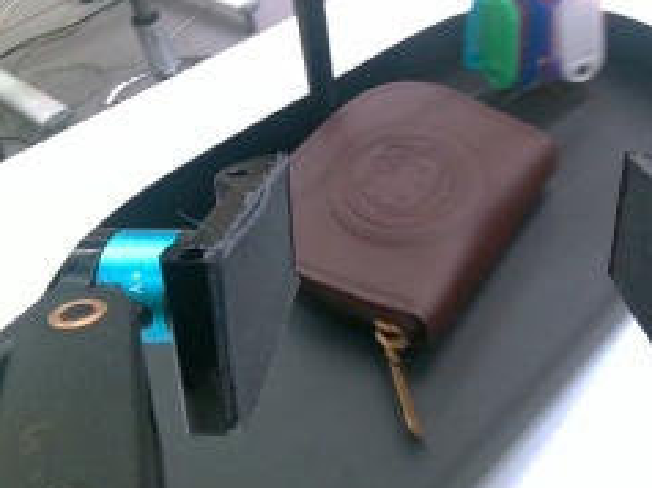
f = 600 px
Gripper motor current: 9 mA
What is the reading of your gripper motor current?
9 mA

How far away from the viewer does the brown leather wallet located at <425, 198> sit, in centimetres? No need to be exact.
Looks like 22 centimeters.

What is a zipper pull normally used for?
It is used to slide a zipper open or closed.

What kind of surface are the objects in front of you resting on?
They are resting on a black tray with a raised rim.

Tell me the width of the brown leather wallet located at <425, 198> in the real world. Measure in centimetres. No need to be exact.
It measures about 9 centimeters.

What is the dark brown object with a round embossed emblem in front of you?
It is a zippered wallet or pouch that looks like leather.

